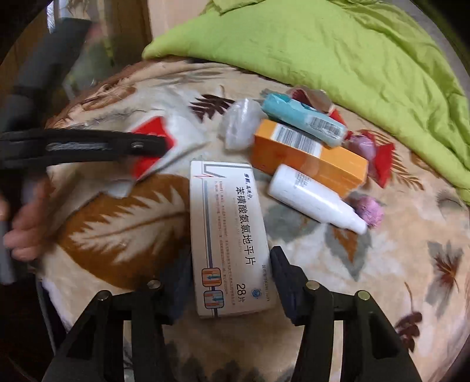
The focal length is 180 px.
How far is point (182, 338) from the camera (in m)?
0.090
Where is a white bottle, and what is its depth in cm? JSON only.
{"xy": [311, 199], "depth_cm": 13.1}
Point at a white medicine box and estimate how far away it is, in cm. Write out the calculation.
Location: (229, 229)
Edge pixels: (191, 240), (265, 232)
Size in the image = sqrt((265 - 191)^2 + (240 - 232)^2) = 74 px
Real size ≈ 5.0 cm
Distance = focal length * real size / size in the image = 180 * 5.0 / 74 = 12.2 cm
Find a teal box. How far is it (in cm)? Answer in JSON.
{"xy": [305, 117], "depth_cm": 12.3}
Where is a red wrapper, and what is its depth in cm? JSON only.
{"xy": [384, 164], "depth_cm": 13.2}
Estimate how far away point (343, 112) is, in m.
0.264
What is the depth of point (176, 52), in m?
0.388
